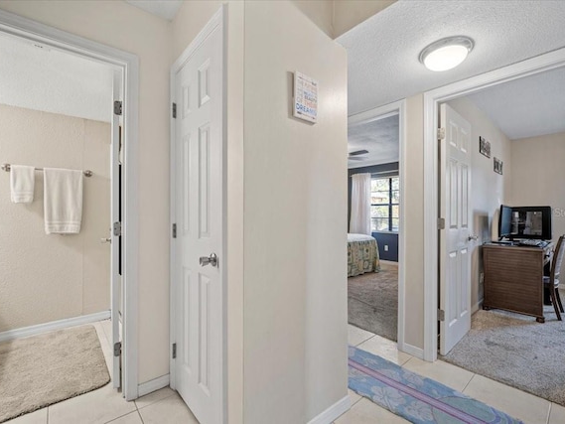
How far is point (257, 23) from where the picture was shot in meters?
1.19

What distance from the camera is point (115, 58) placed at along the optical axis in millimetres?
1670

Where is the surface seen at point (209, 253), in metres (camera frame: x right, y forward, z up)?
(-0.37, 1.40, -0.21)

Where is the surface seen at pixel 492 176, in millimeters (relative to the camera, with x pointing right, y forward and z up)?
(2817, 3616, 480)

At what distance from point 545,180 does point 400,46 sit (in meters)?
4.48

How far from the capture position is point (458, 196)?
2.45 meters

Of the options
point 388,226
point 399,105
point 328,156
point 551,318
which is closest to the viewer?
point 328,156

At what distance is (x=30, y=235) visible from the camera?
2.79 meters

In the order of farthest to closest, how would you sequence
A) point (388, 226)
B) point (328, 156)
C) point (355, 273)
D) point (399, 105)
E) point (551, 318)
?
point (388, 226), point (355, 273), point (551, 318), point (399, 105), point (328, 156)

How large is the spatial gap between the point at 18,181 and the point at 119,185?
178 cm

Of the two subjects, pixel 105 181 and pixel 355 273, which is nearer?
pixel 105 181

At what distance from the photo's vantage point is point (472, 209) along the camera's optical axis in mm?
2868

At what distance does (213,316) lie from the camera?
1.34 m

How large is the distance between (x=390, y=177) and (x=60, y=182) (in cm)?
623

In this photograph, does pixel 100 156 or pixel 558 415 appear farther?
pixel 100 156

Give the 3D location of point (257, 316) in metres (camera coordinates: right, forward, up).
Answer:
(-0.11, 1.20, -0.46)

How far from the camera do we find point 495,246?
3212mm

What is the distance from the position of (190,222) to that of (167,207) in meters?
0.37

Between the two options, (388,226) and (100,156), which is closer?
(100,156)

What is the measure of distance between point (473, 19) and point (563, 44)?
690 millimetres

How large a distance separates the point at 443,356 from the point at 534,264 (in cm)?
174

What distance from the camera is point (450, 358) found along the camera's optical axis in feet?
7.18

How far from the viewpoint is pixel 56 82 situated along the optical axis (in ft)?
7.58
